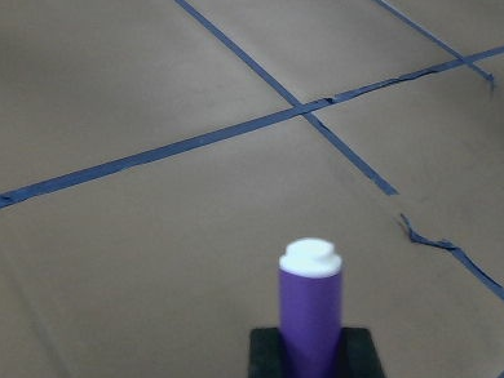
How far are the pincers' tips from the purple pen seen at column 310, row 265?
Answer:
I estimate 0.036 meters.
